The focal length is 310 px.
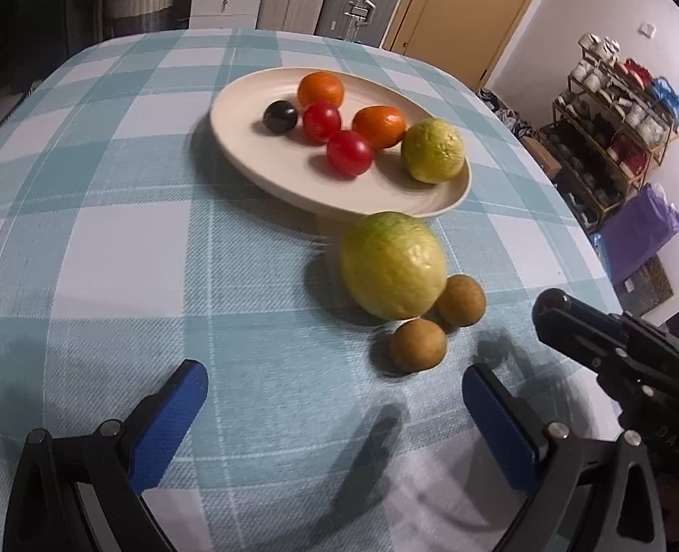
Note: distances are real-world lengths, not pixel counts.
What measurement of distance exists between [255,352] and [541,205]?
0.385 meters

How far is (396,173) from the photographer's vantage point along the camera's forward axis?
25.2 cm

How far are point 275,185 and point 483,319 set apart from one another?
0.166 m

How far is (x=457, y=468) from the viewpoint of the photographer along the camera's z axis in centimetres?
14.0

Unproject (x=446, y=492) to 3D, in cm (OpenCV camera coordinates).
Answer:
(6.0, 12.0, 13.0)

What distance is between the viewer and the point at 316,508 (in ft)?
0.372

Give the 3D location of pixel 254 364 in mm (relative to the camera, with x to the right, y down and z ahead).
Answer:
(-42, 44, 144)

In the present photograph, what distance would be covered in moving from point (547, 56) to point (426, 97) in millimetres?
2496

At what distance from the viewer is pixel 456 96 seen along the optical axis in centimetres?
45.7

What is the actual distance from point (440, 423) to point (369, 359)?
2.24 inches

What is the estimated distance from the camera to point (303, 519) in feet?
0.356

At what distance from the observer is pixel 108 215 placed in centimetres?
15.9

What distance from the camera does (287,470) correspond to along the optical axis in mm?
121

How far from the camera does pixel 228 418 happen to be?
0.414 ft

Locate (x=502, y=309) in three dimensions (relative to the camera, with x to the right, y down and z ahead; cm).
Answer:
(12.5, 2.5, 21.1)

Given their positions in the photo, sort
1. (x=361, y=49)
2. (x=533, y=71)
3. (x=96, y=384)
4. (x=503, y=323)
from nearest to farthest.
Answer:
(x=96, y=384) < (x=503, y=323) < (x=361, y=49) < (x=533, y=71)

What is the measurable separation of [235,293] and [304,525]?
0.127 metres

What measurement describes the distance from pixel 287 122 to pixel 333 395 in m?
0.207

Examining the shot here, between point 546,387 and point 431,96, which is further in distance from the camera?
point 431,96

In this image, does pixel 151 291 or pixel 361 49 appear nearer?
pixel 151 291

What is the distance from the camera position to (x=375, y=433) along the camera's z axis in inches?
5.56

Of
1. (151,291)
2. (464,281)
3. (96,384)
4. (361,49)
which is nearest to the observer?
(96,384)

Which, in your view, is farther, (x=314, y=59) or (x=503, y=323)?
(x=314, y=59)
